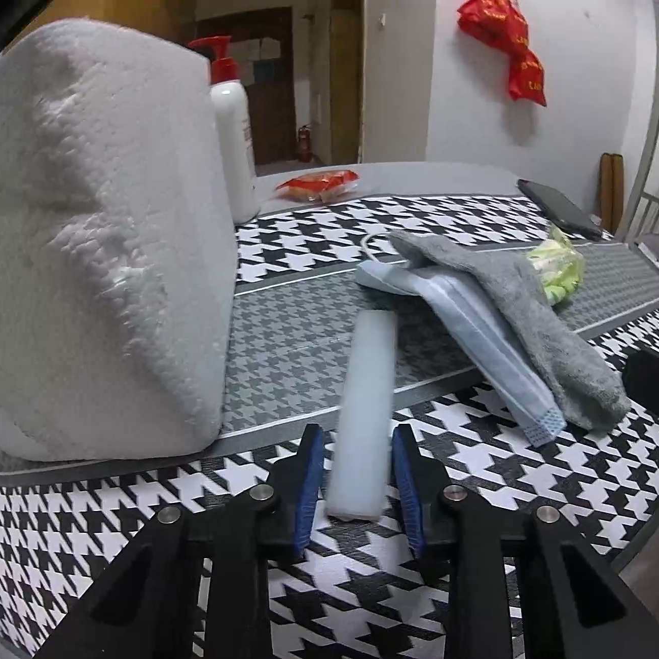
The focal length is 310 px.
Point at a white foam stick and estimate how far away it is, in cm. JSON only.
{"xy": [356, 492], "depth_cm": 10.7}
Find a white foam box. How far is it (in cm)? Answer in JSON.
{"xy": [114, 239], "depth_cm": 5.6}
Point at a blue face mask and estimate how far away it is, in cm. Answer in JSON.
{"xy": [454, 296], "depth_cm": 12.3}
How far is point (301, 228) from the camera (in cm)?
26.1
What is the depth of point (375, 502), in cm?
10.6
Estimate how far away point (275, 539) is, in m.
0.064
